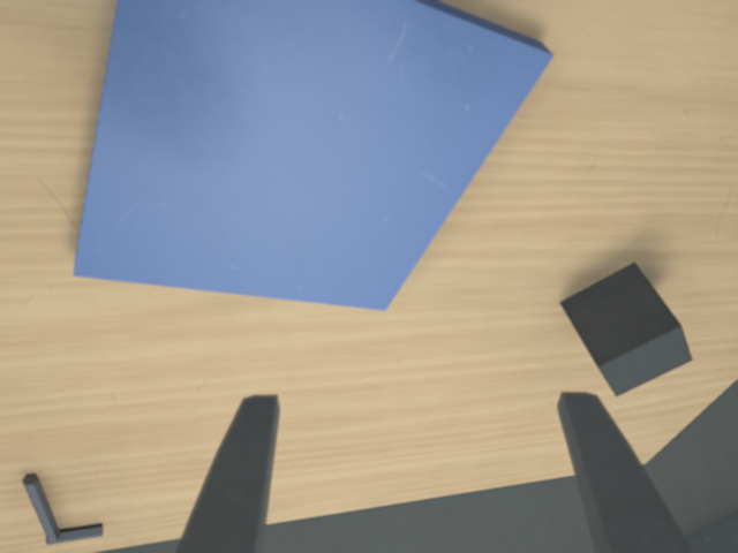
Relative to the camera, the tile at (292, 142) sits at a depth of 16.0 cm.
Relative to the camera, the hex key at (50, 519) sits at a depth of 28.3 cm.
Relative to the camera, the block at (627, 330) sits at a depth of 23.9 cm.
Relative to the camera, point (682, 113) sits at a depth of 19.7 cm.
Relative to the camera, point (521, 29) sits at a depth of 16.1 cm.
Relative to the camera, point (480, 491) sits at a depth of 40.8 cm.
